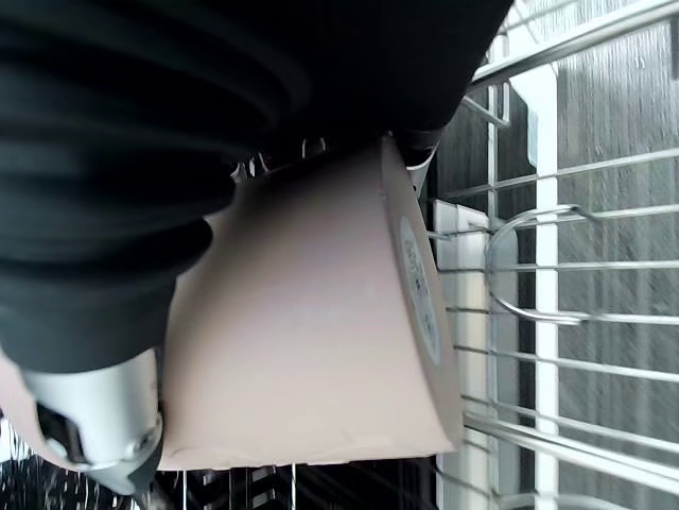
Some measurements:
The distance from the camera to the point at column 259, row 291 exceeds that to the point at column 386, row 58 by 2 centimeters.
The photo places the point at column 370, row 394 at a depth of 8 centimeters.
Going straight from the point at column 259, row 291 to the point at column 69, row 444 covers 5 centimeters.
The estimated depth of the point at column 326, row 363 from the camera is 8 centimeters.
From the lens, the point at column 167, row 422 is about 9 centimeters away.
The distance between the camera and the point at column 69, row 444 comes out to 7 centimeters.
